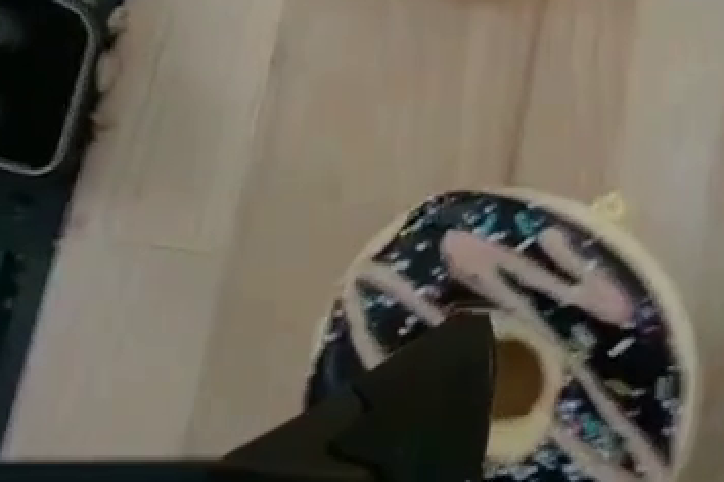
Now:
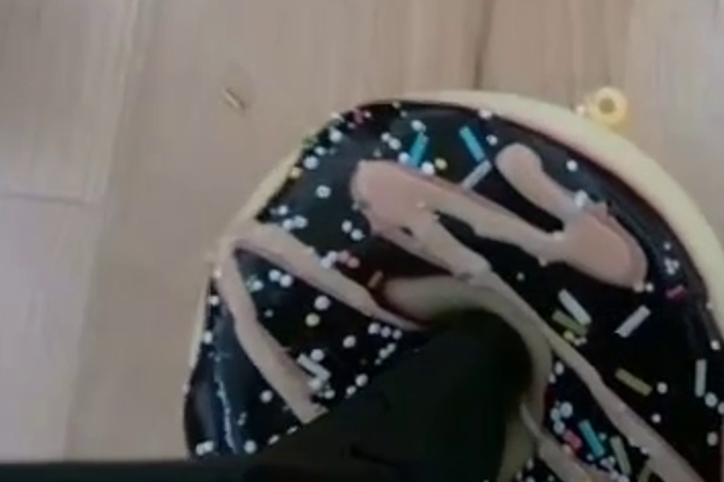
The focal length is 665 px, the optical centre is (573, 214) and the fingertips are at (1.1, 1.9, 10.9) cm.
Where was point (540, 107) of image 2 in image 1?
[567, 202]
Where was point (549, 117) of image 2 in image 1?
[573, 210]
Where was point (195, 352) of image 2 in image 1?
[318, 348]
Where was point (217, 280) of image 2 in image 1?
[342, 300]
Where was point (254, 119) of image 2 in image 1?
[342, 196]
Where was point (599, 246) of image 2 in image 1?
[601, 296]
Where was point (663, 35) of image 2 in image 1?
[646, 148]
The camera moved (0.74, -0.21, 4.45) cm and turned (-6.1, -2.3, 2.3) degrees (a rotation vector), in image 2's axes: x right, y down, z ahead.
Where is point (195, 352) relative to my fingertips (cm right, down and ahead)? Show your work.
Same point in image 1: (318, 348)
Lens distortion: small
Corrected for the turn = (318, 348) rotated by (6.1, 2.3, -2.3) degrees = (356, 283)
Parallax in x = 356 - 195 = 161 px
Pixels from centre = 356 - 573 = -217 px
Depth = (focal length * move right - pixels from centre * move ahead) / parallax = (665 * 0.74 - (-217) * 4.45) / 161 = (492.1 - (-965.65)) / 161 = 1457.75 / 161 = 9.1 cm
Right of the camera = (x - centre x) * depth / focal length = (195 - 573) * 9.1 / 665 = -5.2 cm
Down from the camera = (y - centre y) * depth / focal length = (352 - 214) * 9.1 / 665 = 1.9 cm
Offset = (right, down, depth) - fingertips = (-5.2, 1.9, 9.1) - (1.1, 1.9, 10.9) = (-6.3, 0.0, -1.8) cm
Between the fingers? no
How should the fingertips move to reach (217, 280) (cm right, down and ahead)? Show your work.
Same point in image 1: (342, 300)
Lens distortion: small
Corrected for the turn = (342, 300) rotated by (6.1, 2.3, -2.3) degrees = (376, 237)
Parallax in x = 376 - 217 = 159 px
Pixels from centre = 376 - 573 = -197 px
Depth = (focal length * move right - pixels from centre * move ahead) / parallax = (665 * 0.74 - (-197) * 4.45) / 159 = (492.1 - (-876.65)) / 159 = 1368.75 / 159 = 8.6 cm
Right of the camera = (x - centre x) * depth / focal length = (217 - 573) * 8.6 / 665 = -4.6 cm
Down from the camera = (y - centre y) * depth / focal length = (280 - 214) * 8.6 / 665 = 0.9 cm
Offset = (right, down, depth) - fingertips = (-4.6, 0.9, 8.6) - (1.1, 1.9, 10.9) = (-5.7, -1.0, -2.3) cm
Between the fingers? no
